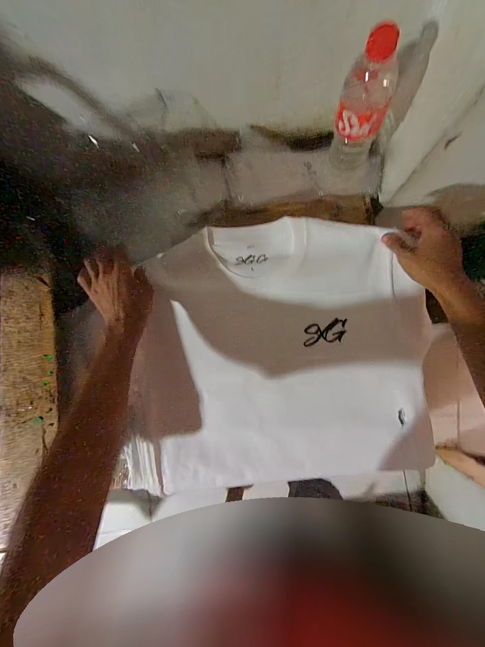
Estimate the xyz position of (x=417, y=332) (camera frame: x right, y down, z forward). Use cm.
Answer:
(28.0, 1.5, 41.4)

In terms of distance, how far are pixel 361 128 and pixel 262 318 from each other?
0.30 m

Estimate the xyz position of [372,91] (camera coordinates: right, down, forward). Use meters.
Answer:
(0.158, -0.283, 0.315)

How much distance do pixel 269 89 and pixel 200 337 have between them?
17.08 inches

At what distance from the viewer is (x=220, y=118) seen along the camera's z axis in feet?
1.47

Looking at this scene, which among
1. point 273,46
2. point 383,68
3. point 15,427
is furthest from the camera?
point 273,46

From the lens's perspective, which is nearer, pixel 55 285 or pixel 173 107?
pixel 55 285

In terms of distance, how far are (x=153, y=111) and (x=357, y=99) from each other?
31.5cm

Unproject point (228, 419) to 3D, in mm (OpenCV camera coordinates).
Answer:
(-24, 167, 450)

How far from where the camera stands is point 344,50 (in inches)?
15.43

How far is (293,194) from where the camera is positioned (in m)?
0.49

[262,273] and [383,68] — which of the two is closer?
[383,68]

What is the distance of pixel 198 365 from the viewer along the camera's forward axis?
1.473 feet

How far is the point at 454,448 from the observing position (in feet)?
3.73

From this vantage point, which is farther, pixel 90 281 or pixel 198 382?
pixel 198 382

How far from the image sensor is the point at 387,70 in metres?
0.30

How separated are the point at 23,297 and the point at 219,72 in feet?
1.50

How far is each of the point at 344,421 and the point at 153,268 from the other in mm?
425

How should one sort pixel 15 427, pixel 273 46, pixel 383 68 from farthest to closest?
pixel 273 46 → pixel 15 427 → pixel 383 68

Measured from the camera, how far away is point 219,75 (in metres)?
0.41

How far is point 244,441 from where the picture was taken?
0.45m

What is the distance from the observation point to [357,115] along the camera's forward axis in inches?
13.31

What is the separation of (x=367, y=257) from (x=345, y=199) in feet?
0.45
